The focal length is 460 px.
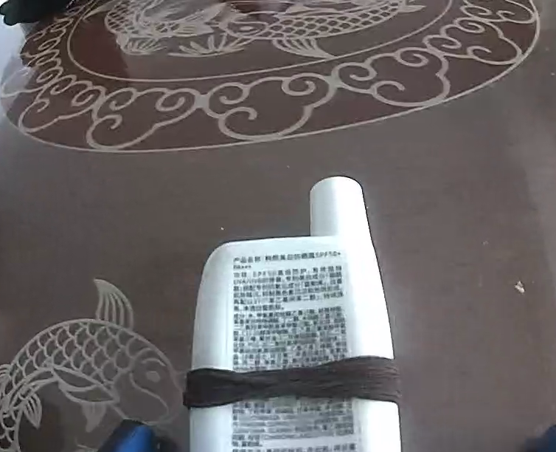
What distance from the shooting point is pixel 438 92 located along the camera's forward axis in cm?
18.1

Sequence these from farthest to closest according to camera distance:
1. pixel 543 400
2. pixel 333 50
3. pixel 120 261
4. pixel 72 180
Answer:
pixel 333 50 → pixel 72 180 → pixel 120 261 → pixel 543 400

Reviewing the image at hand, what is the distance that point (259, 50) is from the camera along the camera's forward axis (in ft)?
0.71

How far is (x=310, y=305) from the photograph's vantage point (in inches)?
4.08

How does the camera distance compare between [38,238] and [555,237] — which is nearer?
[555,237]

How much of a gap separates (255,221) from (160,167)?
0.166 feet

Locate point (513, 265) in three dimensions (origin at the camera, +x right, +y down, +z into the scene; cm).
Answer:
(7.3, 1.1, 12.7)

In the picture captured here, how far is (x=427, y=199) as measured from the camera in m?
0.15

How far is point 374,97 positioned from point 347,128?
24 mm

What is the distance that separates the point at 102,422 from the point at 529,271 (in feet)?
0.45

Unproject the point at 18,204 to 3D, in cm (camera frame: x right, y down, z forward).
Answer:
(-11.5, -1.3, 17.7)

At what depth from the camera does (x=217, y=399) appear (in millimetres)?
94

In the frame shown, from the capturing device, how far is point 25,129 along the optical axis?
21.1 centimetres

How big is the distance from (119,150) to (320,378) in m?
0.14

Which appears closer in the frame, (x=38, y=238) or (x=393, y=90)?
(x=38, y=238)

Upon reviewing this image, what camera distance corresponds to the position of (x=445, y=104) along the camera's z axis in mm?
176

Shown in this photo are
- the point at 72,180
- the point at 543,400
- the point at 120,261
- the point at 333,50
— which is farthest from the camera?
the point at 333,50

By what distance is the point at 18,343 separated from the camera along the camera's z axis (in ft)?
0.44

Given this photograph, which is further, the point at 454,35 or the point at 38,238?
the point at 454,35

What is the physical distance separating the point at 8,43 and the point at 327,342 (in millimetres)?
357

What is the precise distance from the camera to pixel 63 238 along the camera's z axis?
0.16 m

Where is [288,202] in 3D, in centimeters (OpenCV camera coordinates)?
(0.4, -0.8, 15.3)
